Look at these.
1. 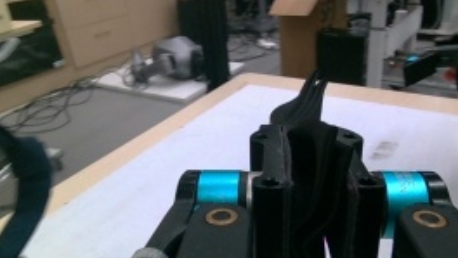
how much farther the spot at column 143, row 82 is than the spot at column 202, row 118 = 2.04 meters
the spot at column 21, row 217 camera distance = 0.20 meters
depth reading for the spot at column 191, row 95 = 2.38 meters
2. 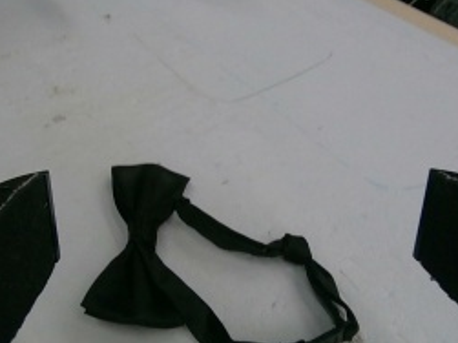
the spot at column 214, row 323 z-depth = 0.18 meters
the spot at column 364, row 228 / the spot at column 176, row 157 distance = 0.12 meters
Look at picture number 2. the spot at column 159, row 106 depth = 0.29 meters
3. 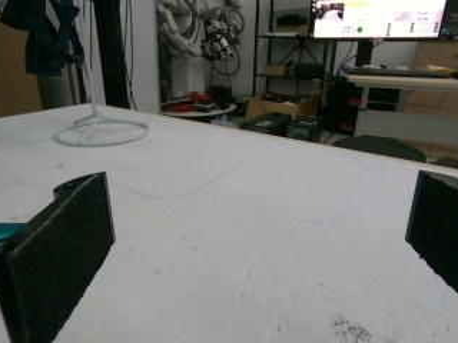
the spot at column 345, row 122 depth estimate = 2.76 meters
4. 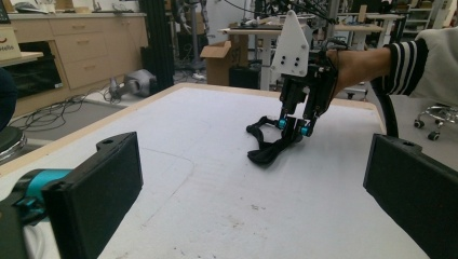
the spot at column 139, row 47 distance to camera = 3.32 meters
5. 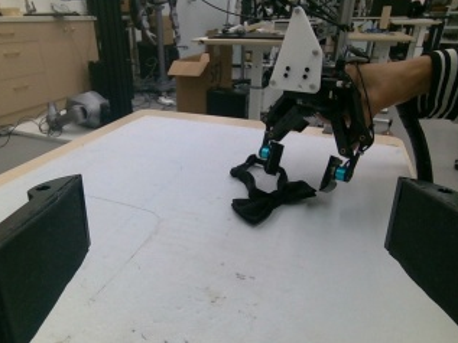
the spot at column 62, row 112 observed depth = 2.49 meters
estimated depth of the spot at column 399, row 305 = 0.25 meters
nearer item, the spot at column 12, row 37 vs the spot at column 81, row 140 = the spot at column 81, row 140
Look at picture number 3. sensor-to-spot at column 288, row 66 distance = 3.11 meters
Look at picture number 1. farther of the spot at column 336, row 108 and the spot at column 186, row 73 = the spot at column 186, row 73
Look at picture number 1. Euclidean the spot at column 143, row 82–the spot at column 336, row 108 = 2.20 meters
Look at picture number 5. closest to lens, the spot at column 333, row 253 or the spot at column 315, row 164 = the spot at column 333, row 253
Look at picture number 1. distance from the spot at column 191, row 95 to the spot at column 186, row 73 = 0.27 meters
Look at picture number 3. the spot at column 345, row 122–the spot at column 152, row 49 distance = 1.77 meters
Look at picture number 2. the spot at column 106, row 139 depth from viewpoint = 0.26 meters
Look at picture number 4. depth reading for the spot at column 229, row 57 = 2.34 meters
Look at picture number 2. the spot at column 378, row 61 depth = 0.36 meters
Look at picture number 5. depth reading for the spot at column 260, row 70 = 2.05 meters
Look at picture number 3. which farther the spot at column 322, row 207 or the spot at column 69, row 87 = the spot at column 69, row 87
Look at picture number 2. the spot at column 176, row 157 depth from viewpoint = 0.26 meters
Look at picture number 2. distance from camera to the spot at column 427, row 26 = 0.42 meters
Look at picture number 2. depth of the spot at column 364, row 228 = 0.24 meters
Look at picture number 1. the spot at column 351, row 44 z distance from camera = 2.15 meters
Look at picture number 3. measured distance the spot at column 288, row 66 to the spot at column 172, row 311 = 3.22 meters
